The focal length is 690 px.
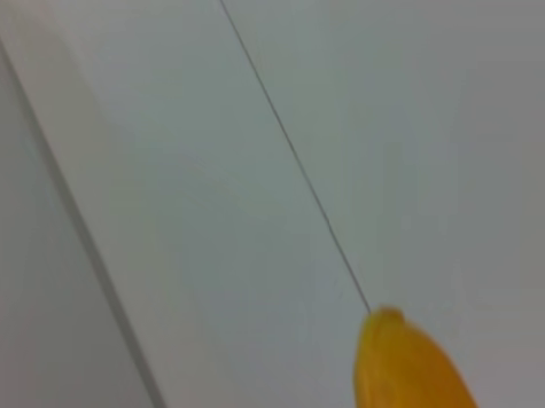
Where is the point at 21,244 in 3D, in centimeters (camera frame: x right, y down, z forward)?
(-41.6, 6.7, 115.1)

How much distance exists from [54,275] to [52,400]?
20.3cm

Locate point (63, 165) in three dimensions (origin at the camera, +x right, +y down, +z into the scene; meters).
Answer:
(-0.337, -0.062, 1.119)

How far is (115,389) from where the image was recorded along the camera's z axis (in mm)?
1174

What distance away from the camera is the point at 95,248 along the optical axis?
1150mm

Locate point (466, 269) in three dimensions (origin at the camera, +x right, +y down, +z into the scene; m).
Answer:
(0.132, 0.045, 0.478)

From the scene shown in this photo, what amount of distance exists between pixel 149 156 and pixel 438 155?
1.465 ft

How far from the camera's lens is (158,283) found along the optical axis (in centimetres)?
96.9

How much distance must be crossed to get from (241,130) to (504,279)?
0.279m

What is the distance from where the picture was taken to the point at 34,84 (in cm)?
106.9

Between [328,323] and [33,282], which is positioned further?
[33,282]

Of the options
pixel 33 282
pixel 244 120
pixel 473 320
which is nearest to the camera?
pixel 473 320

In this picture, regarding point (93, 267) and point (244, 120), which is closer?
point (244, 120)

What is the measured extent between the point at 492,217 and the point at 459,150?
0.154ft

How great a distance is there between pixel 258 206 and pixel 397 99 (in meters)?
0.232

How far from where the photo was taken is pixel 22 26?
1.005 meters

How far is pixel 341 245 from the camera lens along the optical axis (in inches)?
22.89

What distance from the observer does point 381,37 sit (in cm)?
45.6

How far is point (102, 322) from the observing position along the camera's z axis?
1.180m

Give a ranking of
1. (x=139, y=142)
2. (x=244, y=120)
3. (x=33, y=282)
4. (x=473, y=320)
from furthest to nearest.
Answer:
(x=33, y=282), (x=139, y=142), (x=244, y=120), (x=473, y=320)

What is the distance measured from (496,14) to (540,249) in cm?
14.2

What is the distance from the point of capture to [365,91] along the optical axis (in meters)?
0.487

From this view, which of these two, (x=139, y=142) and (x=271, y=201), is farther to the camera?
(x=139, y=142)
